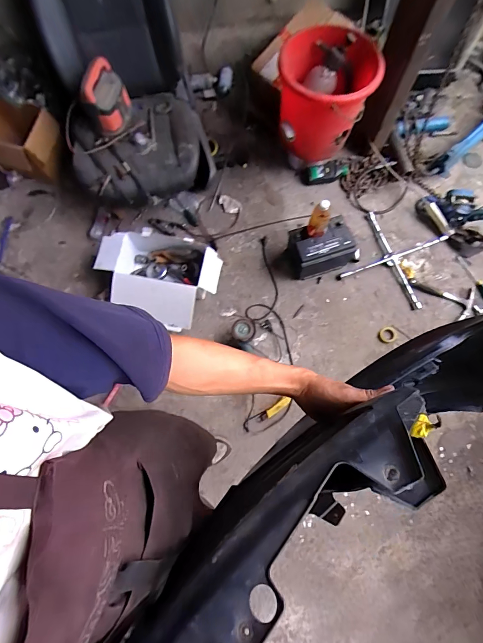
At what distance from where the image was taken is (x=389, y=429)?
382 mm

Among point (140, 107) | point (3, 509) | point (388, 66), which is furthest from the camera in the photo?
point (140, 107)

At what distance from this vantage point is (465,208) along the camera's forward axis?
1.586 m

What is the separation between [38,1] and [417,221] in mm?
1828

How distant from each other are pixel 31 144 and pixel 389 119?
163.5 centimetres

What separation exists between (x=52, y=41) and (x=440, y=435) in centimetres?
222.5

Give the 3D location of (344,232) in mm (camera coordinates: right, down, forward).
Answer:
(453, -394, 1489)

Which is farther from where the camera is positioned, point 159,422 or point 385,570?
point 385,570

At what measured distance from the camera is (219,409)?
4.704ft

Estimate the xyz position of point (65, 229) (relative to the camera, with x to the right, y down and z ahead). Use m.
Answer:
(-0.881, -0.460, 1.685)

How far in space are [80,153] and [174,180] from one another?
38.7cm

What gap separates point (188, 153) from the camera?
144.8 cm

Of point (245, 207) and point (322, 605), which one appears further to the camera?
point (245, 207)

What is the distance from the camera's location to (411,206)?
5.713ft

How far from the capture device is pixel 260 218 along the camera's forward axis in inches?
67.87

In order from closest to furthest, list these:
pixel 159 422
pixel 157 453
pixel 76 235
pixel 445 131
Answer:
pixel 157 453, pixel 159 422, pixel 76 235, pixel 445 131

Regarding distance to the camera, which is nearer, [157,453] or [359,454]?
[359,454]

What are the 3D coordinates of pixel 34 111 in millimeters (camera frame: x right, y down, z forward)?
(-926, -941, 1511)

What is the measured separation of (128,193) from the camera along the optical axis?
140.1 cm

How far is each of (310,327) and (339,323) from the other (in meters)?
0.132

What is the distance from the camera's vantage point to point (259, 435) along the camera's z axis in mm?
1420

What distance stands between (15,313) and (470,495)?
167.6 centimetres

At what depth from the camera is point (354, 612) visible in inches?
49.24
